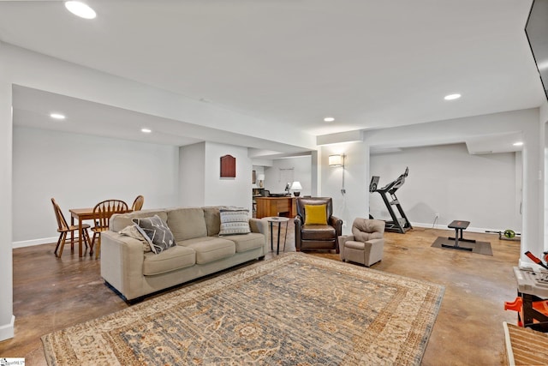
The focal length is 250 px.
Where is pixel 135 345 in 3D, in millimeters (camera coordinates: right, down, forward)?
(-1031, 1213, 1831)

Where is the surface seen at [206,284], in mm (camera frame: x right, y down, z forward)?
(-805, 1210, 2941)

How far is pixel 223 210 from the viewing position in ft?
12.4

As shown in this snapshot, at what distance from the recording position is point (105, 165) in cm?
560

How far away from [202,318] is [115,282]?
1.18 metres

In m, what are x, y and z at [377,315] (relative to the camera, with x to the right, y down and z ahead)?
(0.96, 1.23, 2.28)

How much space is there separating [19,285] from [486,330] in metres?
4.93

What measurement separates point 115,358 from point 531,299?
2.89 metres

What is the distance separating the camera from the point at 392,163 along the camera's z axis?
24.7 feet

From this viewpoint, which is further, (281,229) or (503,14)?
(281,229)

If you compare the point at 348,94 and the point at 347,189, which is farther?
the point at 347,189

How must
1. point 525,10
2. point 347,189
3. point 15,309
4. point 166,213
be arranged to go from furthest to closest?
1. point 347,189
2. point 166,213
3. point 15,309
4. point 525,10

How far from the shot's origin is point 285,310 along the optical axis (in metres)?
2.35

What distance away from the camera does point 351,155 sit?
5492mm

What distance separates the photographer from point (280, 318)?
2.22m

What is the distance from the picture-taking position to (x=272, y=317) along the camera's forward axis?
2229 mm

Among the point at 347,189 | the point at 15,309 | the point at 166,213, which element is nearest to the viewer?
the point at 15,309

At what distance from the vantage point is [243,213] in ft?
12.6

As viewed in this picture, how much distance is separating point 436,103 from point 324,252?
2931mm

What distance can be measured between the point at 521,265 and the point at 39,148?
28.2ft

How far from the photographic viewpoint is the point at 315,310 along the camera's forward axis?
2.35 m

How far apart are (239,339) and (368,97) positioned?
10.3ft

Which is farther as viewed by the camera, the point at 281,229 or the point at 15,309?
the point at 281,229
